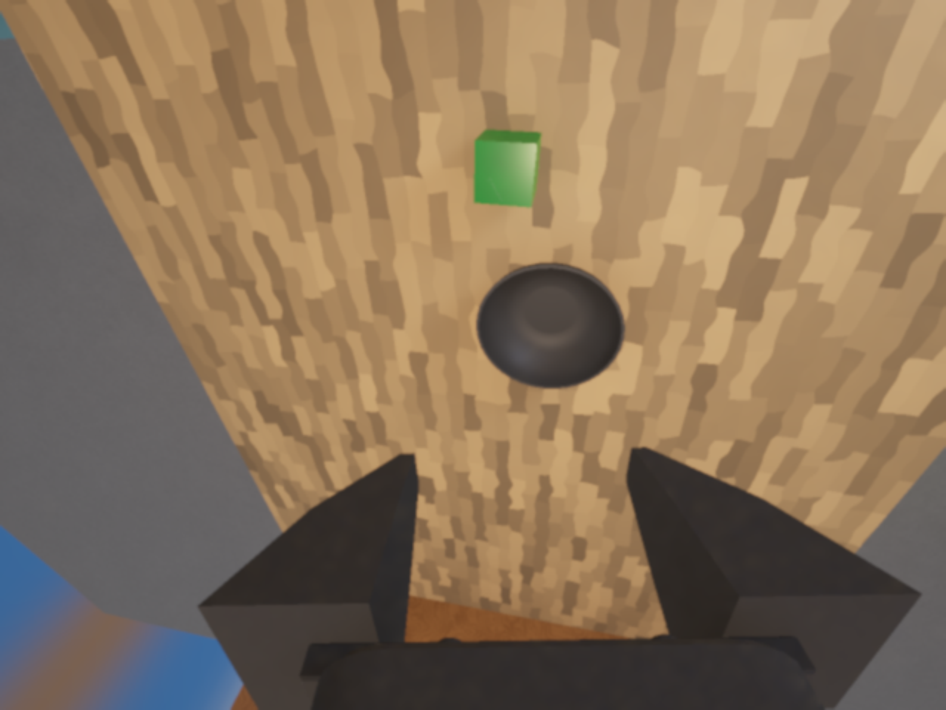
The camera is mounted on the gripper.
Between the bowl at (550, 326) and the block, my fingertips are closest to the block.
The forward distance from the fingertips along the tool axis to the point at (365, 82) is 323 millimeters.
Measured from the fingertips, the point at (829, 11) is 362 millimeters away.
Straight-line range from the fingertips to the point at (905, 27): 381 millimeters.
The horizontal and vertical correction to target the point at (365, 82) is 104 millimeters to the left and 109 millimeters up.
